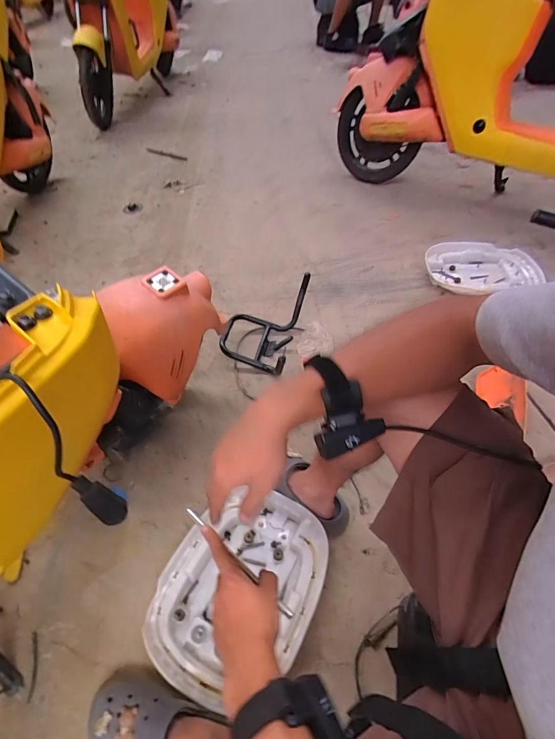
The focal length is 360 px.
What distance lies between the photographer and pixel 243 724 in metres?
0.239

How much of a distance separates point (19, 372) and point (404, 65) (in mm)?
1934

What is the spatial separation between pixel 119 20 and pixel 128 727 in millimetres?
2782

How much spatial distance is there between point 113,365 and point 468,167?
2139 mm

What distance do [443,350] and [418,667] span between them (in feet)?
1.201

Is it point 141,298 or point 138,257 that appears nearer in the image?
point 141,298

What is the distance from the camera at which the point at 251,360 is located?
99.3cm

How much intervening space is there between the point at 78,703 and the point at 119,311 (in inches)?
25.58

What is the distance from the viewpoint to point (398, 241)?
4.976ft

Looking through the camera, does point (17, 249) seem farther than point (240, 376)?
Yes

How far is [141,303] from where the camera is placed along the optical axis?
1.909ft

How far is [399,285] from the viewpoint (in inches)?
50.46

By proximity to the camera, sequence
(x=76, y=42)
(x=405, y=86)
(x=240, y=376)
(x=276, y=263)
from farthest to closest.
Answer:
(x=76, y=42) > (x=405, y=86) > (x=276, y=263) > (x=240, y=376)

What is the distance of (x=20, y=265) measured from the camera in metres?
1.335

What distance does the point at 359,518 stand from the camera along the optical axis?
734mm

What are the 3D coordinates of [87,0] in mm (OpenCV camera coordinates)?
(-914, -1733, 1851)

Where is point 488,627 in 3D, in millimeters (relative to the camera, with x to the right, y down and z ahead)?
(201, 249, 325)

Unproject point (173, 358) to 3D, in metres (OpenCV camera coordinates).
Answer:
(-0.184, -0.015, 0.621)

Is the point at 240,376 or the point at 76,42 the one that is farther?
the point at 76,42

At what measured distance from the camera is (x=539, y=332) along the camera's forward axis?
291 millimetres

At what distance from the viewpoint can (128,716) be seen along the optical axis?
0.468 meters

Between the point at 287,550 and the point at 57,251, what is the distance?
52.52 inches

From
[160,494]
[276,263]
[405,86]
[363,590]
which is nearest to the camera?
[363,590]
